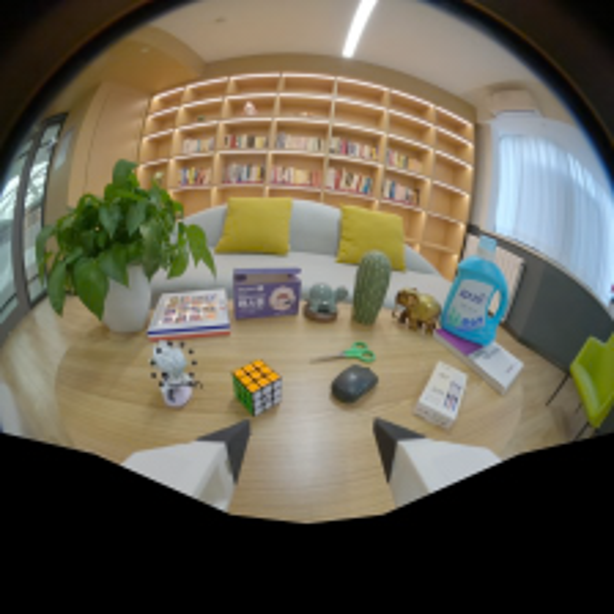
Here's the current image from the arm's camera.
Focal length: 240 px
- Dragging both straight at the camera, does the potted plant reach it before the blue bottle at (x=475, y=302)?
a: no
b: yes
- b: yes
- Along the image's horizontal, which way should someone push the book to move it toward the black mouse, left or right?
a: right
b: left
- a: right
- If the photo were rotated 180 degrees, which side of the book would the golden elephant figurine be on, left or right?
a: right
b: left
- b: left
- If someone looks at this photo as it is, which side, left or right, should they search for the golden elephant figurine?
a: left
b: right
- b: right
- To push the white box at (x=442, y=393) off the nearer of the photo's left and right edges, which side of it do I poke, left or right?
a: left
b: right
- a: left
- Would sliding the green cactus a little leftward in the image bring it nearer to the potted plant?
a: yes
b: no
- a: yes
